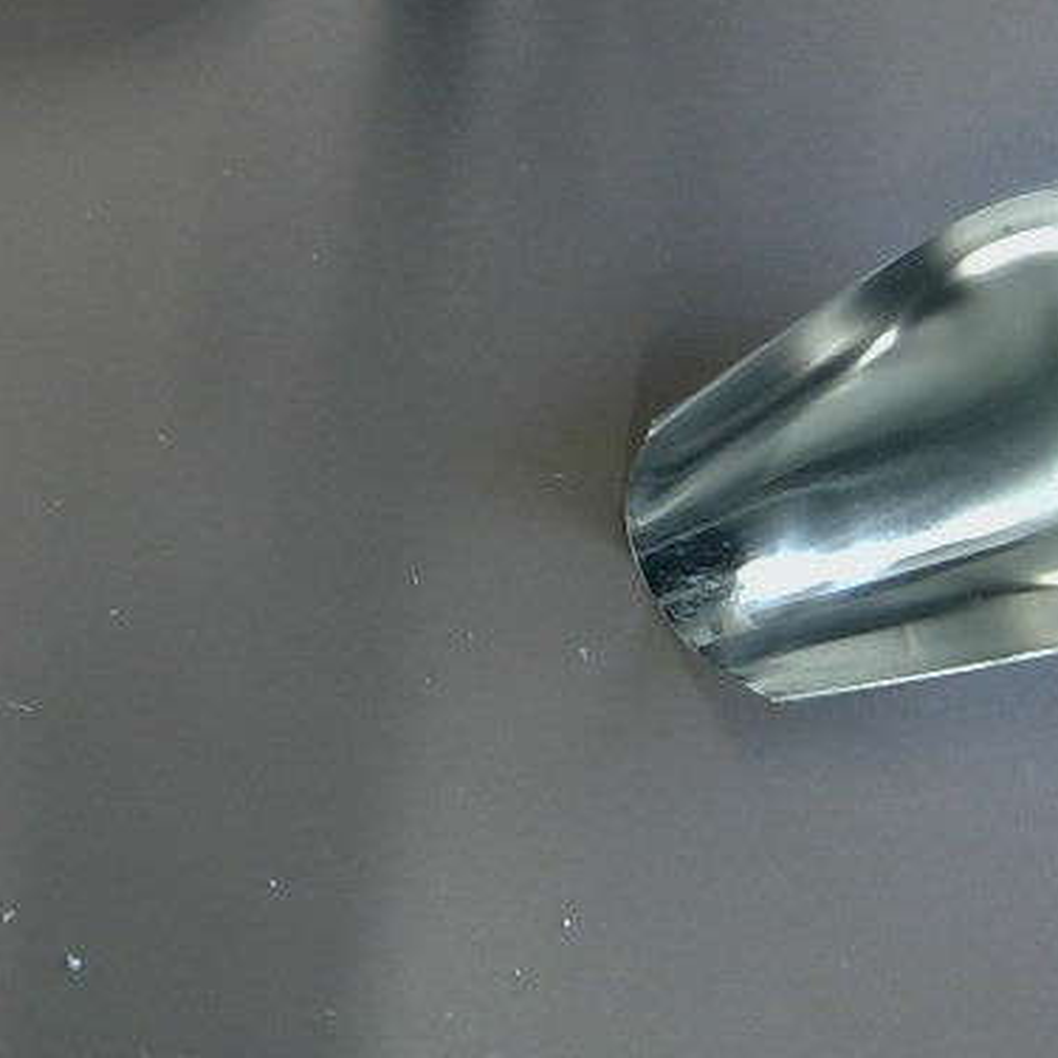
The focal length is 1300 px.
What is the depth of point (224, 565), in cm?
32.0
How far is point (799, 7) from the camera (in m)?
0.33
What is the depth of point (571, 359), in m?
0.32
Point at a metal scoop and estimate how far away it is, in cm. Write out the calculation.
Location: (988, 458)
Edges: (918, 250), (998, 662)
Apparent size = √((998 − 918)² + (662 − 250)²) = 420 px
Actual size ≈ 9.2 cm
Depth = focal length × actual size / apparent size = 1300 × 9.2 / 420 = 28.5 cm
